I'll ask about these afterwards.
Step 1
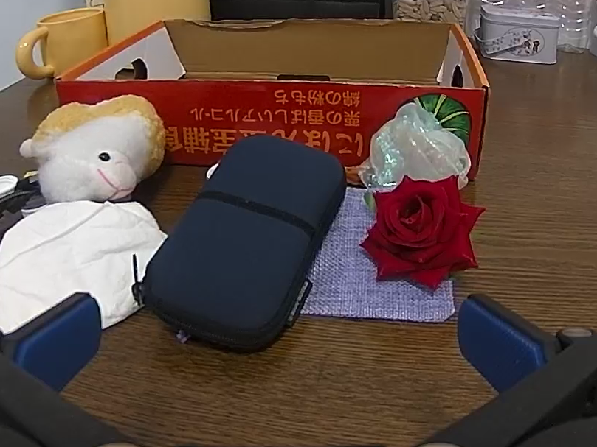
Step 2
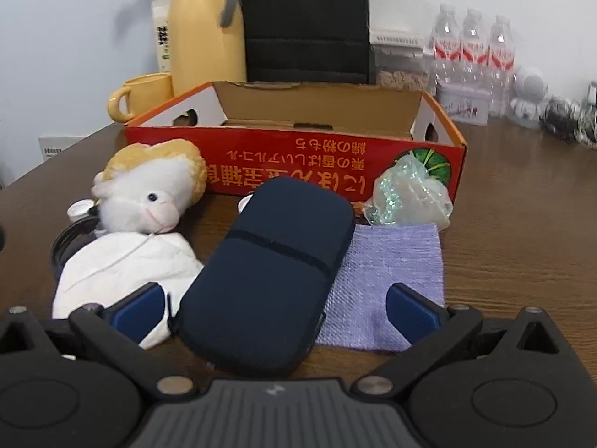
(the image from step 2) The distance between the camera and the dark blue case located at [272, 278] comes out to 18.2 centimeters.
